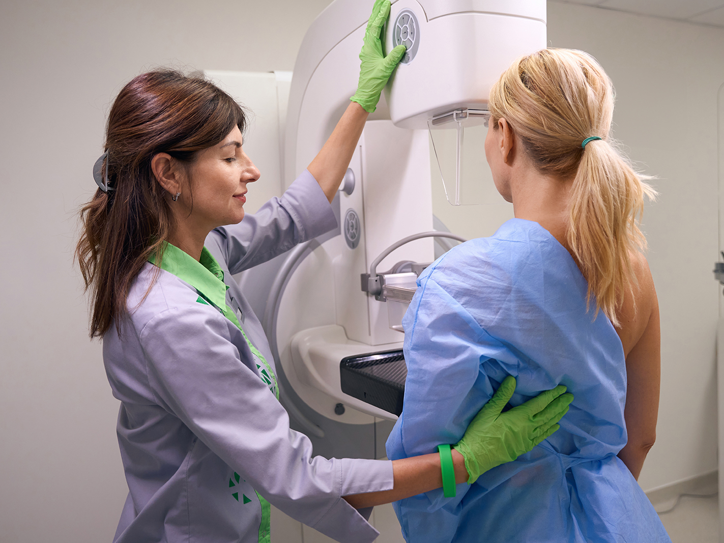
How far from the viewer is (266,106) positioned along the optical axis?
1731 mm

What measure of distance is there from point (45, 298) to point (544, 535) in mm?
1481

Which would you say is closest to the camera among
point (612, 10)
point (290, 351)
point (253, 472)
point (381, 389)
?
point (253, 472)

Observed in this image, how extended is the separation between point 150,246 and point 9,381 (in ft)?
3.28

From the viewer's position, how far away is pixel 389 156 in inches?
56.4

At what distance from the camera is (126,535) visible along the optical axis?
94 centimetres

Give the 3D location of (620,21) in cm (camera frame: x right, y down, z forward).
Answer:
(124, -119, 260)

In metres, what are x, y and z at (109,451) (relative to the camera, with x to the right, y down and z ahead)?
(-0.78, 0.56, 1.71)

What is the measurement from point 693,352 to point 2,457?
3.12 m

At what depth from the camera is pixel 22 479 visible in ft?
5.25

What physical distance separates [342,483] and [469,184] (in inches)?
27.3

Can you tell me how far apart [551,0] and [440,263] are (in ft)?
6.94

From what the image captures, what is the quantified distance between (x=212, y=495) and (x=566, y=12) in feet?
8.16

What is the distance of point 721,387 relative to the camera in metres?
2.49

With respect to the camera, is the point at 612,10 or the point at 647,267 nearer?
the point at 647,267

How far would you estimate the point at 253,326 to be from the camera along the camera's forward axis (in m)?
1.20

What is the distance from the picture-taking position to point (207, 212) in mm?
1005

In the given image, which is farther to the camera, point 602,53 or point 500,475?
point 602,53

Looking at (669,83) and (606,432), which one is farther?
(669,83)

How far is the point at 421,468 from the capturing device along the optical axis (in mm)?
860

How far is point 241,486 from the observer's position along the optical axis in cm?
97

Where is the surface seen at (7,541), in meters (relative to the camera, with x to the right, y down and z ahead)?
(-1.02, 0.78, 1.60)

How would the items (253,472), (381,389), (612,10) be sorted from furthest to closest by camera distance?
(612,10)
(381,389)
(253,472)
